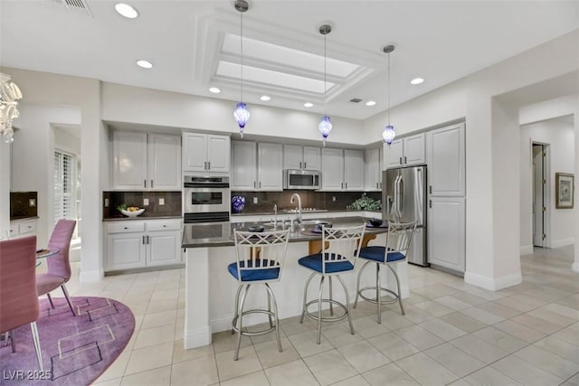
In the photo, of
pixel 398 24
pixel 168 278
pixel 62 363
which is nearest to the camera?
pixel 62 363

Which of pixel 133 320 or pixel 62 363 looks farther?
pixel 133 320

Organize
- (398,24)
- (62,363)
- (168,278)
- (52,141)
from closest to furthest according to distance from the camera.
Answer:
(62,363), (398,24), (168,278), (52,141)

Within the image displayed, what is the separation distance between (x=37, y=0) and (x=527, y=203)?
7.71 m

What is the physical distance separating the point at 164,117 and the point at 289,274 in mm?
3097

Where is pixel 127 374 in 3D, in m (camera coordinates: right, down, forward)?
(-1.14, 1.28, 1.77)

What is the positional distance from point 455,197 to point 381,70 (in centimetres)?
212

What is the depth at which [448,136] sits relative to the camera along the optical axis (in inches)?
149

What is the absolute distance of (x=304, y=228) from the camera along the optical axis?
8.95 feet

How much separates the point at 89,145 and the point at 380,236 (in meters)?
4.15

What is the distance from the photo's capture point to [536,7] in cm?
221

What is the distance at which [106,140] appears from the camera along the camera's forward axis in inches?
153

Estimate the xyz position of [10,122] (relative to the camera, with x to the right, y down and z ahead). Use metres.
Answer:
(-2.82, -0.71, 2.55)

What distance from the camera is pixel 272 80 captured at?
148 inches

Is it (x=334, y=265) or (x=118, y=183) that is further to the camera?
(x=118, y=183)

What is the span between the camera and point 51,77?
338cm

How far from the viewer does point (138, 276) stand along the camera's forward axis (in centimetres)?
387

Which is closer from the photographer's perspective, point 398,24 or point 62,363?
point 62,363

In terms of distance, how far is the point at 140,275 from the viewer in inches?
154

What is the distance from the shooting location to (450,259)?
3.78m

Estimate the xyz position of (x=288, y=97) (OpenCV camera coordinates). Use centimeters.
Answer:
(-2, -155, 409)

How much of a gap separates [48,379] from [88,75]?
138 inches

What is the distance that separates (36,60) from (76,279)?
2933 millimetres
